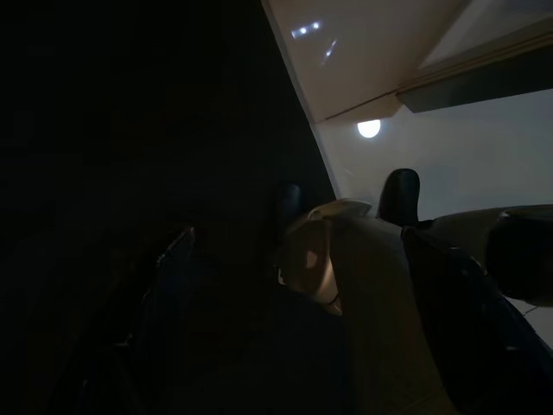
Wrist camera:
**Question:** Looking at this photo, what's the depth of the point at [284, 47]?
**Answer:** Approximately 23.1in.

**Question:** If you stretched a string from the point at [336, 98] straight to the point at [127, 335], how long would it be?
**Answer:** Approximately 23.7in.

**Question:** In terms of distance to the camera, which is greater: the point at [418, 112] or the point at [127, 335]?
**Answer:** The point at [418, 112].

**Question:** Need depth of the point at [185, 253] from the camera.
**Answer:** Approximately 4.0in.

